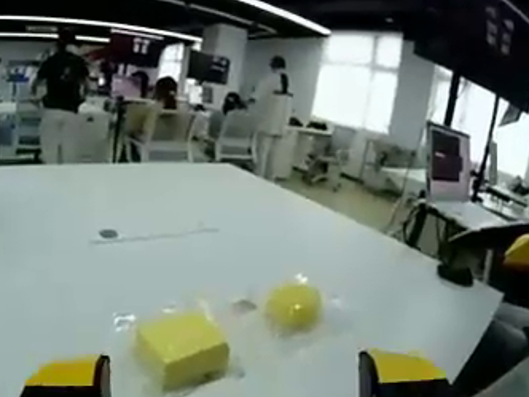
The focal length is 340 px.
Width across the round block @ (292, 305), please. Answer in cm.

Maybe 7.9 cm.

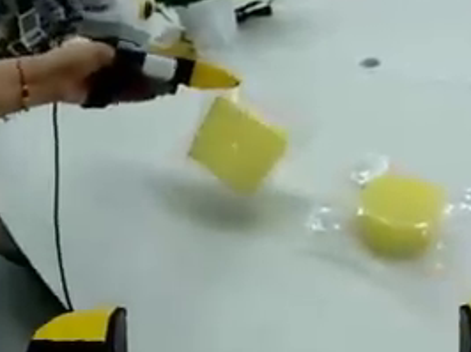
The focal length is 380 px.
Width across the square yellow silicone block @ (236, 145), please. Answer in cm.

Maybe 9.2 cm.

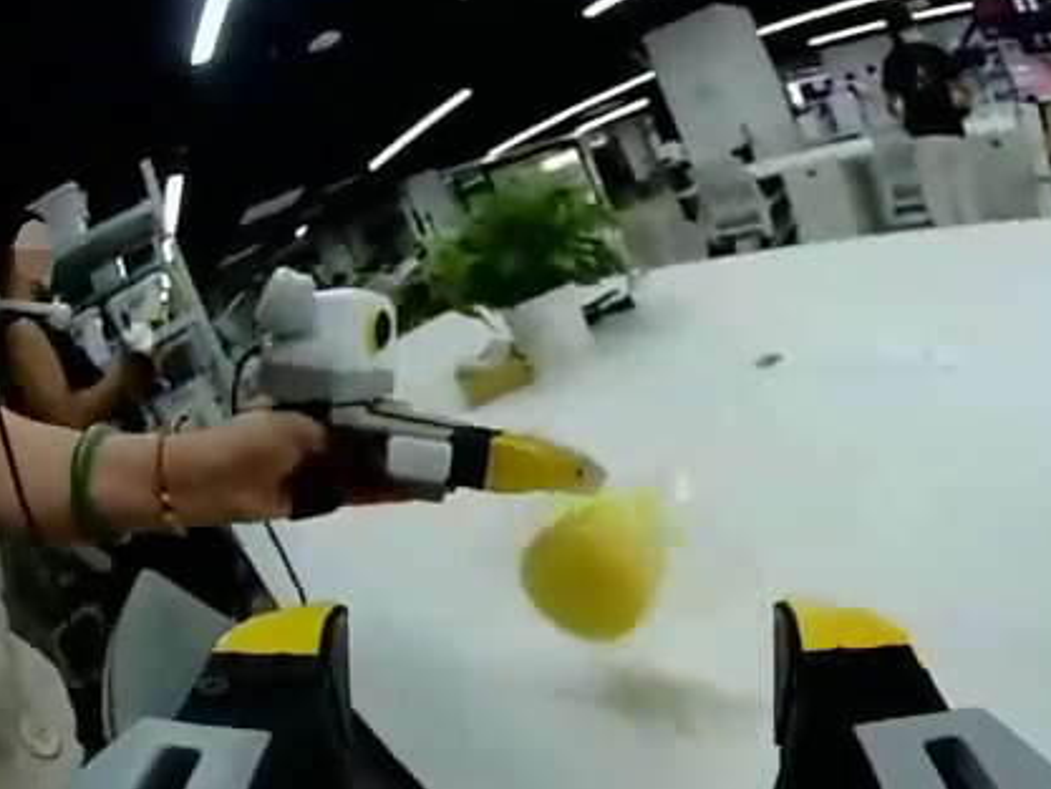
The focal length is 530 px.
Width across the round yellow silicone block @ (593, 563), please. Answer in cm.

Maybe 7.4 cm.

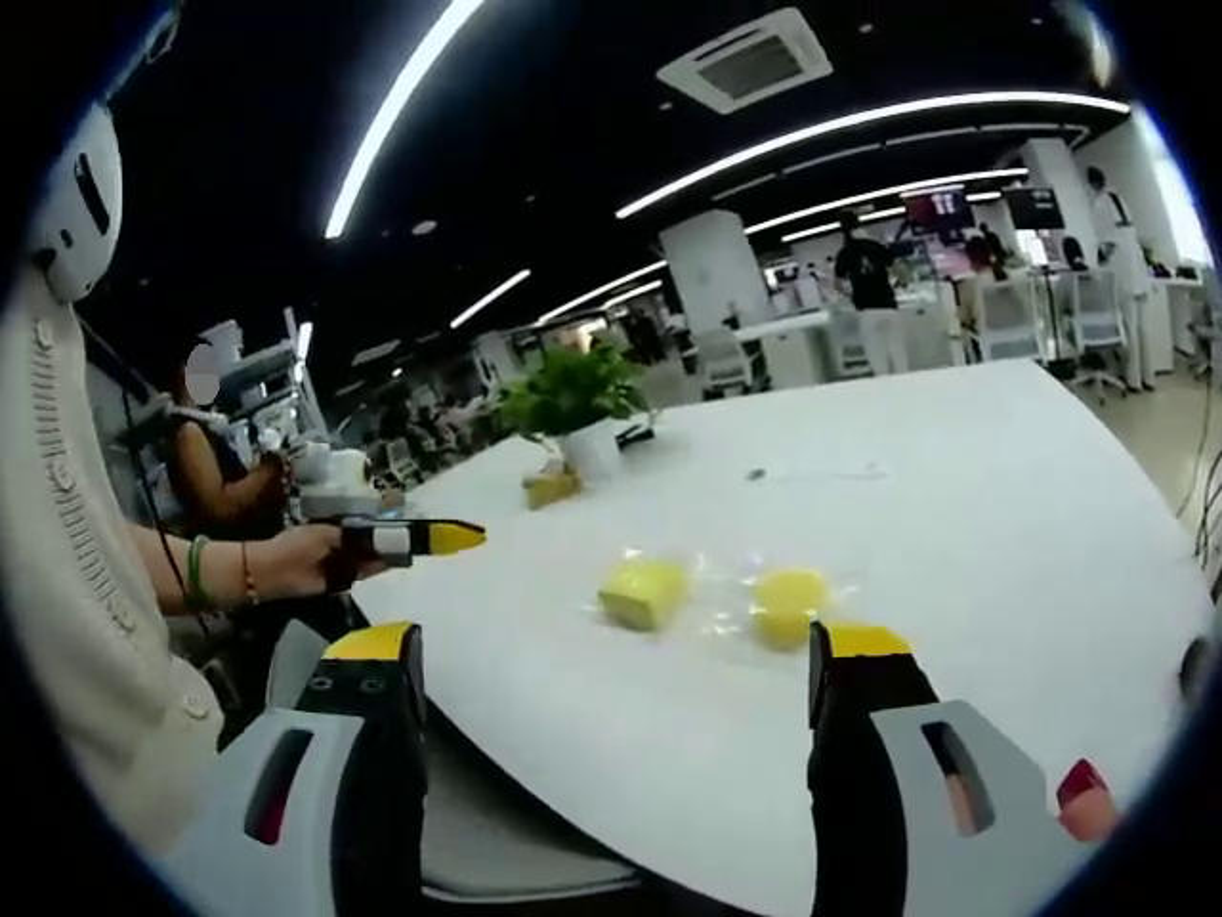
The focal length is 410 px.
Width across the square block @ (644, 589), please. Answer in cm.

Maybe 9.6 cm.

